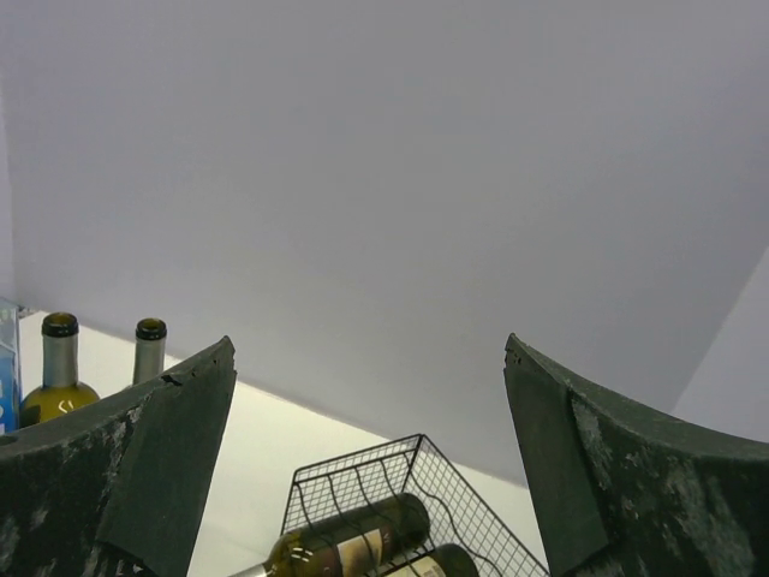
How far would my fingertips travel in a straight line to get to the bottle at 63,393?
17.4 inches.
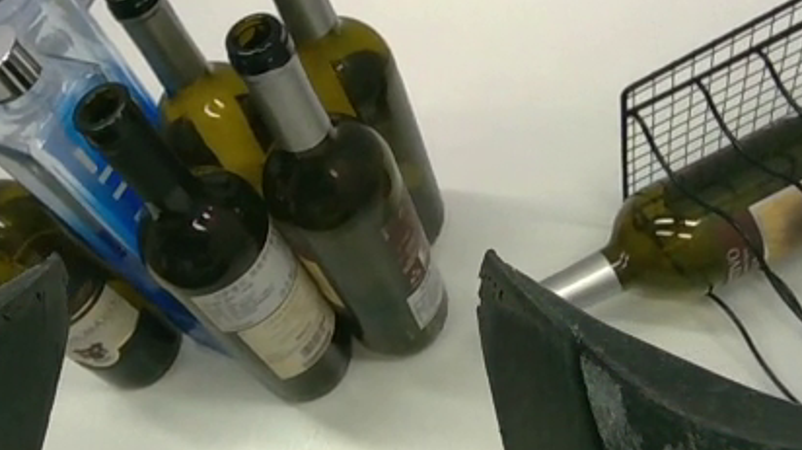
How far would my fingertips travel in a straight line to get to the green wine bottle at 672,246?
14.8 inches.
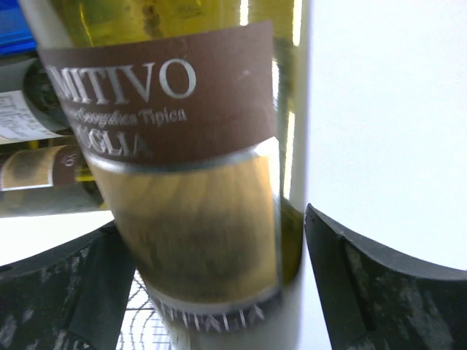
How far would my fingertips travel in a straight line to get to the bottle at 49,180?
8.4 inches.
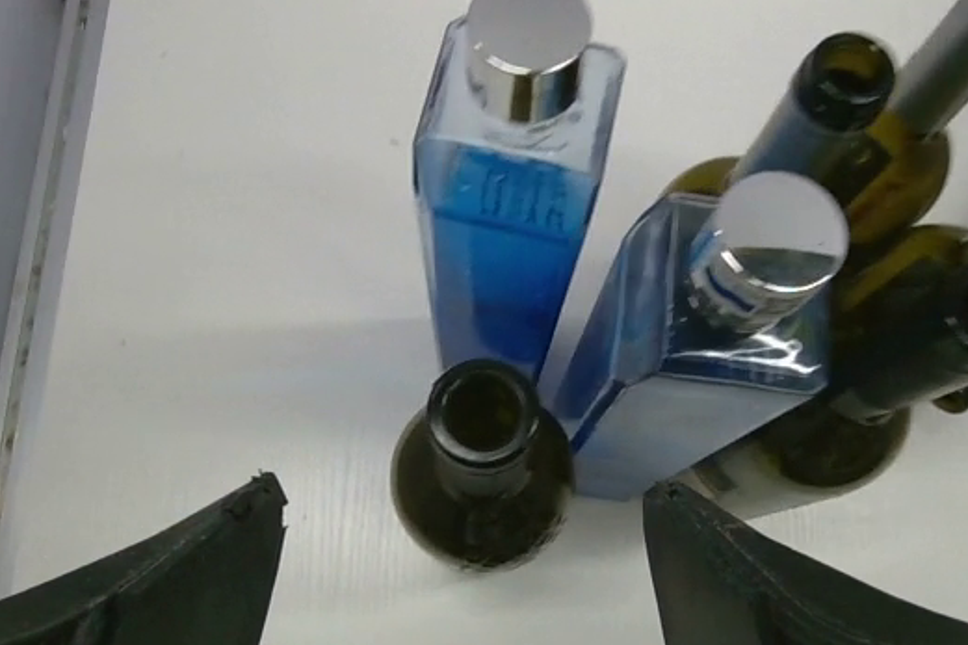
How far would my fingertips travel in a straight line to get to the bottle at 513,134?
4.6 inches.
